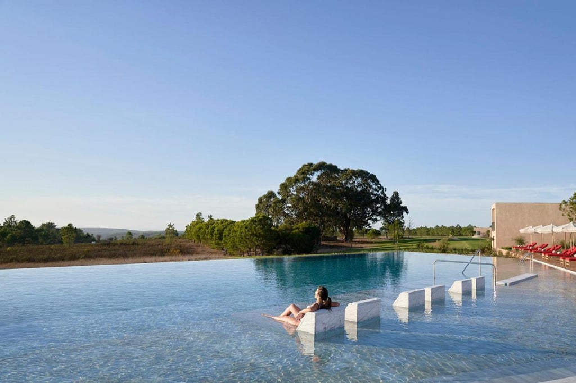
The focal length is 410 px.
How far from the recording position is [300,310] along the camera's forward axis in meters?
8.35

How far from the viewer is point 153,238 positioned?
6256 cm

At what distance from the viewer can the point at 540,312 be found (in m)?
9.20

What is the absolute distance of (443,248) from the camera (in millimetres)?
29875

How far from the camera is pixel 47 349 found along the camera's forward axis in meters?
6.81

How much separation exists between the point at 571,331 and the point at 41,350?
30.9ft

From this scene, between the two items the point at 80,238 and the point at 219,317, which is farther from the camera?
the point at 80,238

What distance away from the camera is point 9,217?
57.0 metres

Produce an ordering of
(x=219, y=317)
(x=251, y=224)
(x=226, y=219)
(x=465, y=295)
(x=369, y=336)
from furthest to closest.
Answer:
(x=226, y=219), (x=251, y=224), (x=465, y=295), (x=219, y=317), (x=369, y=336)

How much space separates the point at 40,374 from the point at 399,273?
14.7 m

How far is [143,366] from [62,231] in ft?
159

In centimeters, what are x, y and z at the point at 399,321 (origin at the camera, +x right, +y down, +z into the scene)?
(233, 272, 854)

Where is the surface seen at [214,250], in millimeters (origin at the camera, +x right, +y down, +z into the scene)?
(-7616, 6052, 42062)

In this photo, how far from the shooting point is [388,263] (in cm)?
2212

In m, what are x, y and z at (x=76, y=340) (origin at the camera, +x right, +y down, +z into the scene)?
(-3.78, 2.66, 7.32)

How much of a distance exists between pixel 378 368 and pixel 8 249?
3682cm

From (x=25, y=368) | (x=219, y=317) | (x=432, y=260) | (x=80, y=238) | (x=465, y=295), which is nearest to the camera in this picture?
(x=25, y=368)

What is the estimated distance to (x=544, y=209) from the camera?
104 ft

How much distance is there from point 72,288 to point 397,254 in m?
20.8

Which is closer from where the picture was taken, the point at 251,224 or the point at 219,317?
the point at 219,317

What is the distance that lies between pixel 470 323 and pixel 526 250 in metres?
19.2

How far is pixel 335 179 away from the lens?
47.1 m

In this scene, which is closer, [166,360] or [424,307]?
[166,360]
